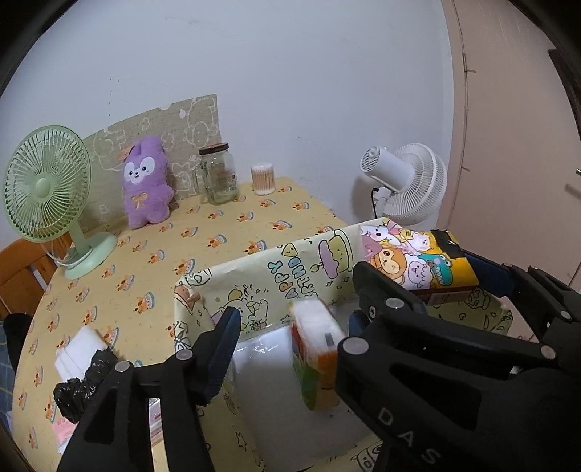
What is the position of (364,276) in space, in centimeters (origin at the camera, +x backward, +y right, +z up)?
(-10.8, 3.5, -1.1)

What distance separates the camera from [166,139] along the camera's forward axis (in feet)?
1.51

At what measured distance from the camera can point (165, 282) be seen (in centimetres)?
29.2

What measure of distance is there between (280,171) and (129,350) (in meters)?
0.60

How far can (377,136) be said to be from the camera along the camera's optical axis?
27.31 inches

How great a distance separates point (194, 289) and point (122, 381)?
99 mm

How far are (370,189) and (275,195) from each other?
46.3cm

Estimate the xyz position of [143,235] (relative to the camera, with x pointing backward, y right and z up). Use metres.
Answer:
(-0.419, -0.335, 0.041)

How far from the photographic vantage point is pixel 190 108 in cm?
44.3

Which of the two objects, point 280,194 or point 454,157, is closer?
point 280,194

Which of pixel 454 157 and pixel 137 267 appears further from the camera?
pixel 454 157

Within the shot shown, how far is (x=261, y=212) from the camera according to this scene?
0.44 meters

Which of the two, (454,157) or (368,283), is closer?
(368,283)

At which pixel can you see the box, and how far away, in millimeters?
[254,267], 161 millimeters

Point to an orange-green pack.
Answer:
(314, 358)

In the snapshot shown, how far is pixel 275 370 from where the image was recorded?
0.17m

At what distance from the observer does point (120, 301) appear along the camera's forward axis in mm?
258

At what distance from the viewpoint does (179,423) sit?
38 mm

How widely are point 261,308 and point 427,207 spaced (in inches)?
23.02
